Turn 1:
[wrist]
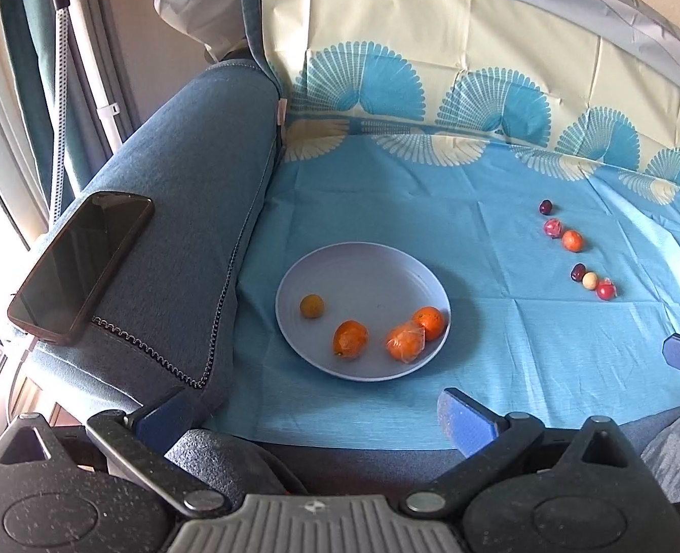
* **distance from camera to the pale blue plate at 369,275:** 0.478 meters
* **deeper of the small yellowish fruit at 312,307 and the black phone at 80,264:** The small yellowish fruit
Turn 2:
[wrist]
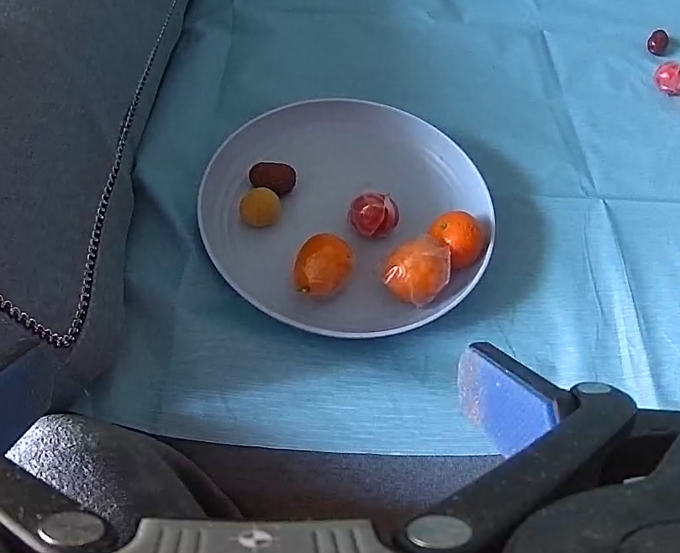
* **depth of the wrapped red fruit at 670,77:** 0.529 meters
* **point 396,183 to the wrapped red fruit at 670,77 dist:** 0.319 meters
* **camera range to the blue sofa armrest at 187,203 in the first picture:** 0.368 meters
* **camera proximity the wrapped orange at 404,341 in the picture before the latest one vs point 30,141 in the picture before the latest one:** The wrapped orange at 404,341 in the picture before the latest one
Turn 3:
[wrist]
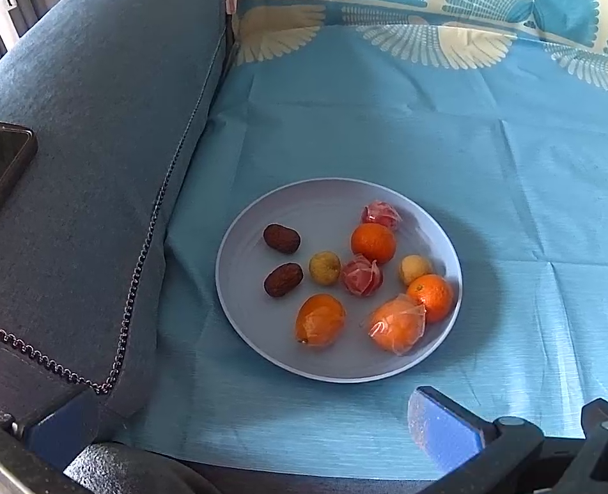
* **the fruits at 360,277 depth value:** 0.375 meters
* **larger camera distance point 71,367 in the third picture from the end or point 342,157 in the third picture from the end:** Point 342,157 in the third picture from the end
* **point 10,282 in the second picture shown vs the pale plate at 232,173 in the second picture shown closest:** Point 10,282 in the second picture shown
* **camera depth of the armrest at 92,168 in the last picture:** 0.315 meters
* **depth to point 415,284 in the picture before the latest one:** 0.380 meters
